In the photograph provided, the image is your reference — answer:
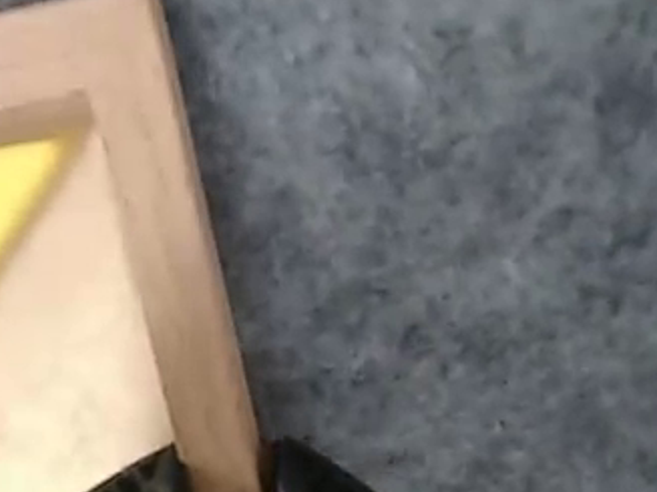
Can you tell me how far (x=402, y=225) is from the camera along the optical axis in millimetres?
116

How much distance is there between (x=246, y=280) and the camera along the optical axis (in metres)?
0.117

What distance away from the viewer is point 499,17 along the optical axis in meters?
0.112

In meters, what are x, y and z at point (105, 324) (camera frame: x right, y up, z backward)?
(-0.029, -0.010, -0.115)

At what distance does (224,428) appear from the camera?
112mm

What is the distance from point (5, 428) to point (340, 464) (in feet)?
0.148

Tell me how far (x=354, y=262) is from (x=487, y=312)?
0.018 m

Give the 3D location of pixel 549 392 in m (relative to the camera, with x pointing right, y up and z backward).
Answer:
(0.029, -0.019, -0.120)

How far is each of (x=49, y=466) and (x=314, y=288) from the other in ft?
0.142

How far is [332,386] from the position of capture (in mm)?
120

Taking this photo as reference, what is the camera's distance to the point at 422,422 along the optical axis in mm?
120

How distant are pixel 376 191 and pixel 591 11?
32 millimetres

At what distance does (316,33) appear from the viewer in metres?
0.112

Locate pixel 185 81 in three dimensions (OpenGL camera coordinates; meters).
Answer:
(-0.017, 0.020, -0.112)

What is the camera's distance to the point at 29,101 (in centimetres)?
10.2

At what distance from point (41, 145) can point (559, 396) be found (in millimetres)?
72

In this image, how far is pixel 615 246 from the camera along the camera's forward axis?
11.7cm
